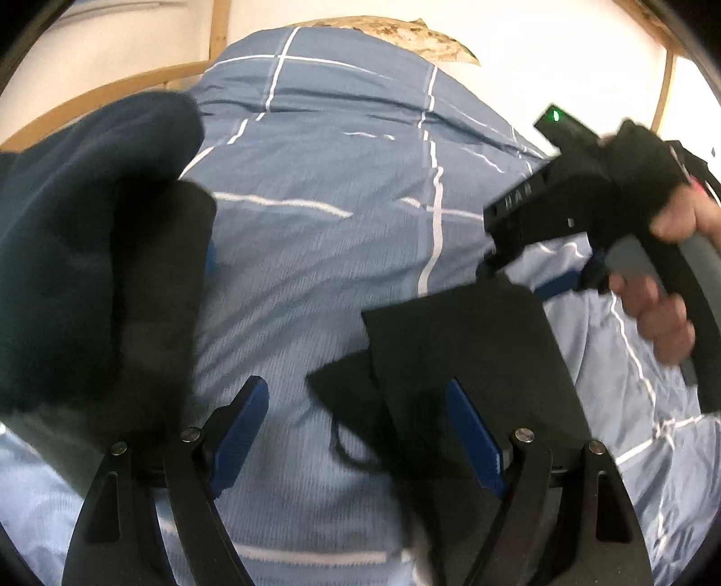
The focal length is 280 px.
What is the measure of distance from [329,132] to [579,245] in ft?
1.415

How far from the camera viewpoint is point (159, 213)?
111 millimetres

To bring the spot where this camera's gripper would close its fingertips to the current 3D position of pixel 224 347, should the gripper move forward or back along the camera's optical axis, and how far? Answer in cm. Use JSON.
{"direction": "forward", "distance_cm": 2.5}

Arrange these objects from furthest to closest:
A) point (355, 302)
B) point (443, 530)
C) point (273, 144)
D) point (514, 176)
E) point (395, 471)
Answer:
point (514, 176) → point (273, 144) → point (355, 302) → point (395, 471) → point (443, 530)

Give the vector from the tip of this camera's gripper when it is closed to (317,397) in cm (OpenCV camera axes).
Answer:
(-2.2, 1.7, 2.0)

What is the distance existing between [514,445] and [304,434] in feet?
0.348

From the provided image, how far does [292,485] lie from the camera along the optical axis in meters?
0.117

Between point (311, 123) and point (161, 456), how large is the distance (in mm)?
513

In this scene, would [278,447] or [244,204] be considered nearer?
[278,447]

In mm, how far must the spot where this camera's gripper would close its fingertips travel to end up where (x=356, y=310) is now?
71

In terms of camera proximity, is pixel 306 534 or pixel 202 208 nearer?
pixel 306 534

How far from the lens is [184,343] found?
0.108 meters

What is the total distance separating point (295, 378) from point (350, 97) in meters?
0.566

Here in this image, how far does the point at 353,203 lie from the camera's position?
254 mm

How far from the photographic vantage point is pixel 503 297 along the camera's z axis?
0.178 meters

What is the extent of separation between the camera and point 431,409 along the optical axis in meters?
0.136

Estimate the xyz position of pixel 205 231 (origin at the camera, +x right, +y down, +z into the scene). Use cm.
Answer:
(-9.5, -4.7, 15.1)

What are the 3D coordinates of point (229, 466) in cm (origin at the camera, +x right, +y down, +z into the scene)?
(-3.9, 4.9, 6.8)

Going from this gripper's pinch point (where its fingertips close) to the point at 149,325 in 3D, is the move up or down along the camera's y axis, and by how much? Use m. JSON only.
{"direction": "up", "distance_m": 0.027}

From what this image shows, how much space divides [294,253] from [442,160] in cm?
30.0

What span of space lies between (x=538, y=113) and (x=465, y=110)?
482 mm

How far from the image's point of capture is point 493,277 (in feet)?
0.623

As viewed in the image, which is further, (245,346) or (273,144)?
(273,144)

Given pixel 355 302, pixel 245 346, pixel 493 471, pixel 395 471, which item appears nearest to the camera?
pixel 493 471

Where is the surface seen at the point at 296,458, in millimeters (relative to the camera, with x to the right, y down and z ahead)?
(-32, 79, 127)

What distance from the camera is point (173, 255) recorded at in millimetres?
116

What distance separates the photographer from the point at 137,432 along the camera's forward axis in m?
0.066
